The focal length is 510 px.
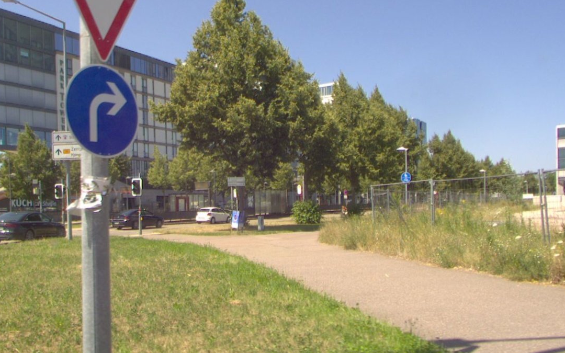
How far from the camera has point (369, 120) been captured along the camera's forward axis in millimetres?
47719

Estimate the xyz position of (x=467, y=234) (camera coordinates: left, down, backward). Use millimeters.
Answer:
(-4396, 1363, -12991)

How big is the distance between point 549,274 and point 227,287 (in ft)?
17.6

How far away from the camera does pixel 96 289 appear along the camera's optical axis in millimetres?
7855

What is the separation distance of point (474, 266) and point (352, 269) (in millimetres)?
2427

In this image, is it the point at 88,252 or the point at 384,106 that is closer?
the point at 88,252

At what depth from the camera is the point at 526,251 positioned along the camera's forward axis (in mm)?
9405

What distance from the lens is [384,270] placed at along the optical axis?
1142 cm

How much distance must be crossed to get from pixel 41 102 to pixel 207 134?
5603 centimetres

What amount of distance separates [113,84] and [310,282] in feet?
23.7

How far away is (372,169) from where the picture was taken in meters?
47.2

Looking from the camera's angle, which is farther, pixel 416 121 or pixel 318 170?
pixel 416 121

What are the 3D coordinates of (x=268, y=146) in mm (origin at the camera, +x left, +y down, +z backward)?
(860, -1589, -28903)

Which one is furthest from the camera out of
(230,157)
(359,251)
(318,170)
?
(318,170)

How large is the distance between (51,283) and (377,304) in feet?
18.7

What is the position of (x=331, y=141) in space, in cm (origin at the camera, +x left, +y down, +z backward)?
(-380, -263, -4214)

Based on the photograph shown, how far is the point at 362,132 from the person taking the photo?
1851 inches

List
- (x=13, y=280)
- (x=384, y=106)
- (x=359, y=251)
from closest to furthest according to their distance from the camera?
(x=13, y=280)
(x=359, y=251)
(x=384, y=106)

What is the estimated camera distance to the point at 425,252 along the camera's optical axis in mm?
12493

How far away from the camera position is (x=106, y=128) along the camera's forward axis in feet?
11.4

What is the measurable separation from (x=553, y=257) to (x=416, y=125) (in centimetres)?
5114

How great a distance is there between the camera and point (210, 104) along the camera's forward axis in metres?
27.9
